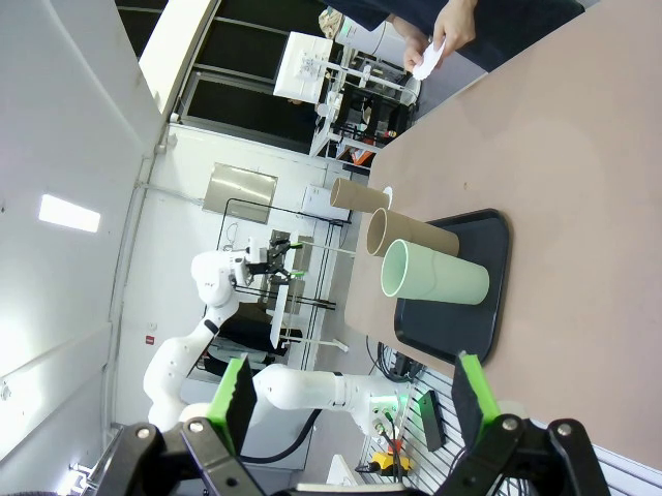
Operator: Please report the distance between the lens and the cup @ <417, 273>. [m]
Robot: I'd say 0.510 m.
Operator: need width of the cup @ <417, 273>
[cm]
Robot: Looks like 7.0 cm.
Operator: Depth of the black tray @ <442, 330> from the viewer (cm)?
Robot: About 66.5 cm from the camera.
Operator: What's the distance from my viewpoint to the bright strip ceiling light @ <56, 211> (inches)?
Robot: It's 85.0 in away.
